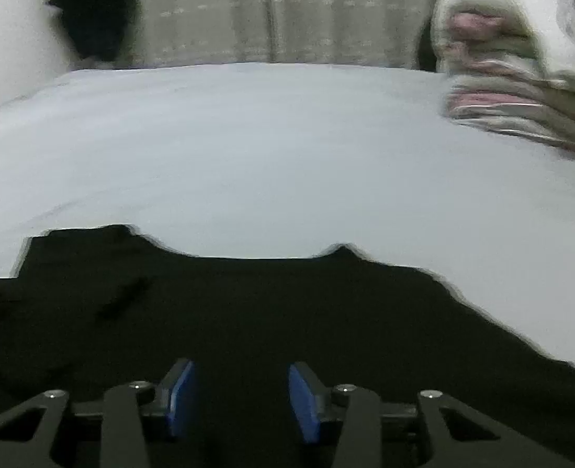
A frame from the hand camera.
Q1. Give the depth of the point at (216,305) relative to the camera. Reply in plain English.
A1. Somewhere near 24.7 centimeters.

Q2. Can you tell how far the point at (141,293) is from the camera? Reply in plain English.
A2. I'd estimate 25.7 centimeters.

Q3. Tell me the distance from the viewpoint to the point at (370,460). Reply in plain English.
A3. Roughly 6.0 centimeters from the viewpoint.

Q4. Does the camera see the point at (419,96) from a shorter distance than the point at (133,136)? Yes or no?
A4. no

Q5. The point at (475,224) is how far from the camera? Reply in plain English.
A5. I'd estimate 34.1 centimeters.

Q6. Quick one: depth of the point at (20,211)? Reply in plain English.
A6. The camera is 38.6 centimeters from the point at (20,211).

